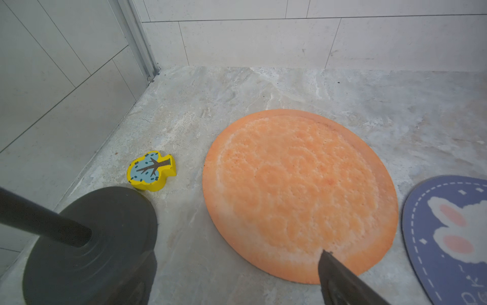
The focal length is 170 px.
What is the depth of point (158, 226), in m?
0.175
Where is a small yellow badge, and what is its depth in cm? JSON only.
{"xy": [150, 172], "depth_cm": 19.7}
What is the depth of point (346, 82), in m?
0.298
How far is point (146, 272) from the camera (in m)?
0.084
